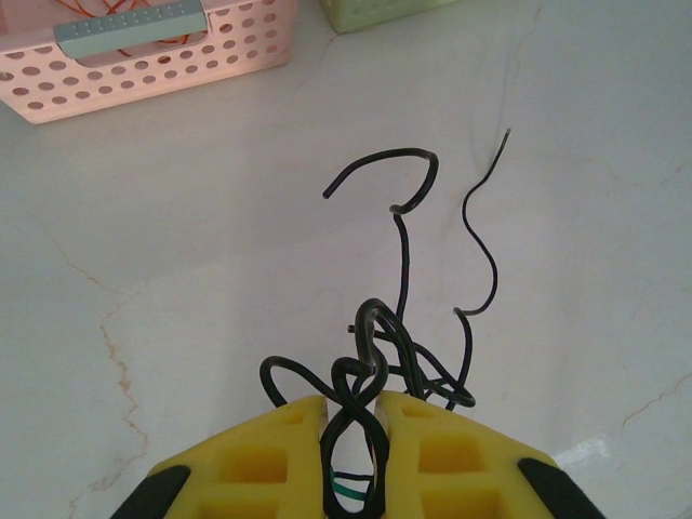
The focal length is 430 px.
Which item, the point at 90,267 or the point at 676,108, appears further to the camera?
the point at 676,108

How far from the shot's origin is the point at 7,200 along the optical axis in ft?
0.935

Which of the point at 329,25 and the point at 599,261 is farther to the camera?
the point at 329,25

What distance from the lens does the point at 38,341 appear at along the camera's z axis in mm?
266

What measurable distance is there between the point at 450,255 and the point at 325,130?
0.432ft

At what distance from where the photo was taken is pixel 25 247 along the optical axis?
0.279 metres

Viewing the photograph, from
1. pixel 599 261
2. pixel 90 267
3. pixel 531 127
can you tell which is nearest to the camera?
pixel 90 267

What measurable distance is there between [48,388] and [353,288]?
0.201m

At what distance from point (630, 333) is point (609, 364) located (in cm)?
3.0

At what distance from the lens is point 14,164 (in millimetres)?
291

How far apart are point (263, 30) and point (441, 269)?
20.3 cm

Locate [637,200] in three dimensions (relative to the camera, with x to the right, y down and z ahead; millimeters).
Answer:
(230, -46, 333)

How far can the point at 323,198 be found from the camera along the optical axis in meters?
0.307

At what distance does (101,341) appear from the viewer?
270mm

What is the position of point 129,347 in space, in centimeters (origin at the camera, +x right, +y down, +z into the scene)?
(-13.9, 5.7, 27.0)

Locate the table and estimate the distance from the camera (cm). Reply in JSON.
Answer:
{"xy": [162, 270], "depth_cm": 28.4}

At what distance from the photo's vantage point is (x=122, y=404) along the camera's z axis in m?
0.262

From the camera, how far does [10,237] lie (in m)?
0.279
